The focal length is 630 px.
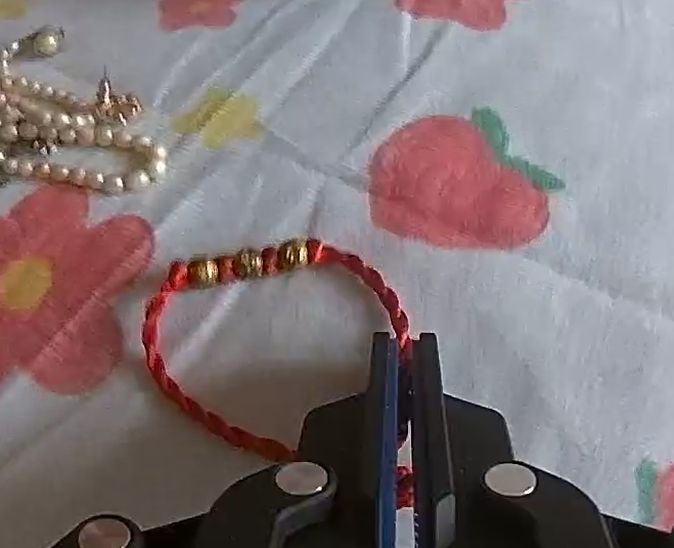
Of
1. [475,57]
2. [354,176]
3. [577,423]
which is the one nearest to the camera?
[577,423]

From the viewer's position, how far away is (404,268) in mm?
147

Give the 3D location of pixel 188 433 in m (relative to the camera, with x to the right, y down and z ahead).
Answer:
(-0.031, 0.034, 0.128)

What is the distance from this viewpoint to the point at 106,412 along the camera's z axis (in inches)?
5.13

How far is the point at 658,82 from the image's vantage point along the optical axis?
18.2cm

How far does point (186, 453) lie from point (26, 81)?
0.467 feet

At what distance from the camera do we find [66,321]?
143mm

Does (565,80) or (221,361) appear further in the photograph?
(565,80)

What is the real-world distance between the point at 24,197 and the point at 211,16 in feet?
0.308

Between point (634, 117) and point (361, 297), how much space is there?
0.104 metres

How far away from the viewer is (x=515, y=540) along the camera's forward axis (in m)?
0.075

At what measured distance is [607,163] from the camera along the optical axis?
0.163 meters

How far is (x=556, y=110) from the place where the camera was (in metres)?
0.175

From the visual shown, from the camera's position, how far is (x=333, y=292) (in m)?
0.145

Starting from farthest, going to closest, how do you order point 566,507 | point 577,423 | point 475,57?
point 475,57, point 577,423, point 566,507

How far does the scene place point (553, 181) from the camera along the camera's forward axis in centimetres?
16.0

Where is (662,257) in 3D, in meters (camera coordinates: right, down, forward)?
(0.082, -0.003, 0.145)

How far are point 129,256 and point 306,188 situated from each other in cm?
4.9

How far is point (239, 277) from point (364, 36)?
0.099 metres

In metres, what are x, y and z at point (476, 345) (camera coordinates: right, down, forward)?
(0.030, 0.016, 0.136)

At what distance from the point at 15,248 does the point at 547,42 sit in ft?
0.586

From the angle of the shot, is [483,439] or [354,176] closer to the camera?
[483,439]

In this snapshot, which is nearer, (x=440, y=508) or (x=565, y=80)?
(x=440, y=508)
